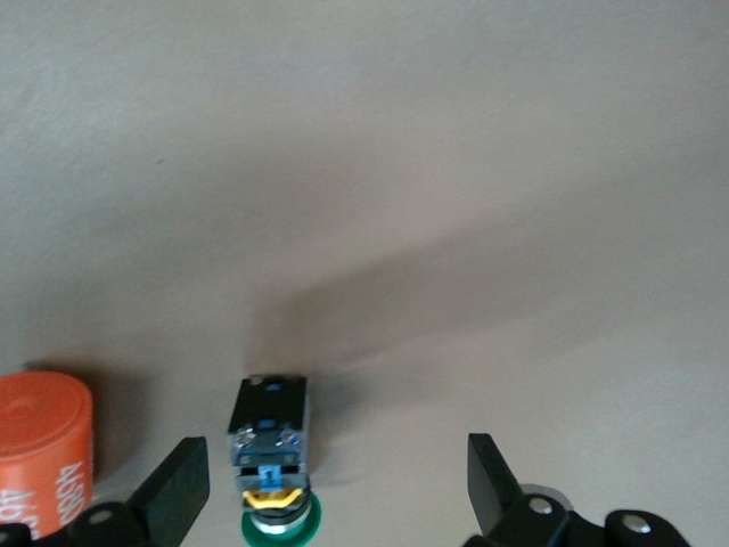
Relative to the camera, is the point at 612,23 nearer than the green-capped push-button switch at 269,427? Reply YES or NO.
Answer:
YES
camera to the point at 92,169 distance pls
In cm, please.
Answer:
15.3 centimetres
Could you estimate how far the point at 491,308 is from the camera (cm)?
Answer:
19.1 centimetres
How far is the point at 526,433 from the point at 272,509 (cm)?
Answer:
13.1 centimetres
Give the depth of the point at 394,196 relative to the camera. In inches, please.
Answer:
6.5 inches
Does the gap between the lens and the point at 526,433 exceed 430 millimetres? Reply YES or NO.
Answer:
NO
